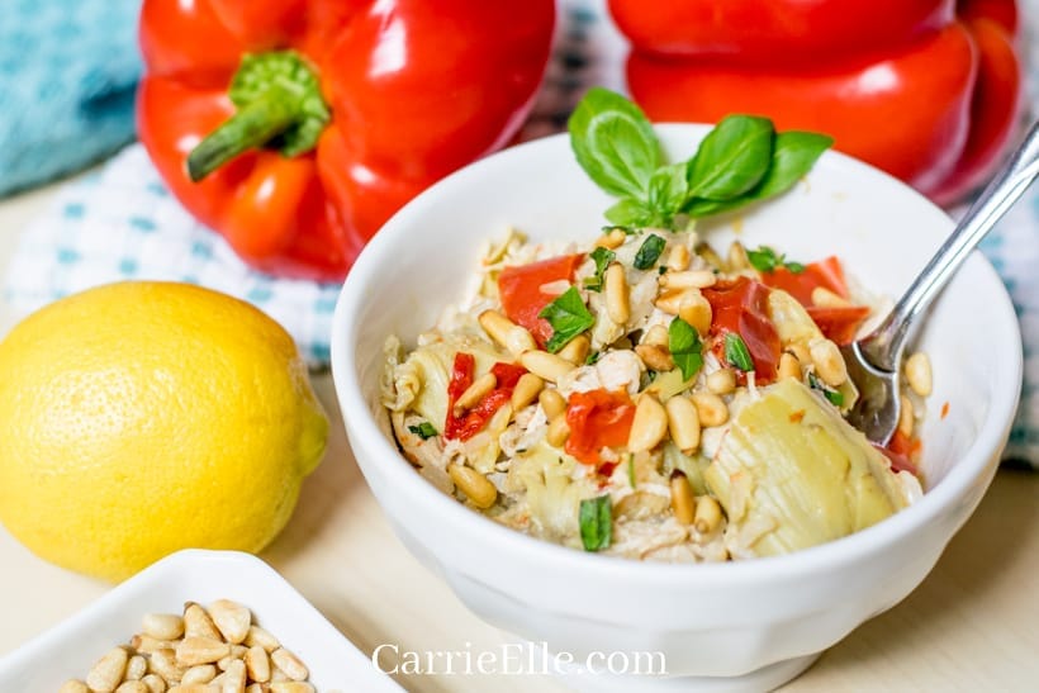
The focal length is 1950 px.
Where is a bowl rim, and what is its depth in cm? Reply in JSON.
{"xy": [615, 564], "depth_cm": 35.5}
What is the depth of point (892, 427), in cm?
42.5
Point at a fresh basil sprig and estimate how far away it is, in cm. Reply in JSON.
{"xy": [691, 181], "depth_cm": 44.6}
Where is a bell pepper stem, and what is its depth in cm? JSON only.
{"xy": [243, 132], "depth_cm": 50.3}
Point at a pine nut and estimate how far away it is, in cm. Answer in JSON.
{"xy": [616, 294], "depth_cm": 41.1}
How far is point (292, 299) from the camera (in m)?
0.52
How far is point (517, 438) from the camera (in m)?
0.40
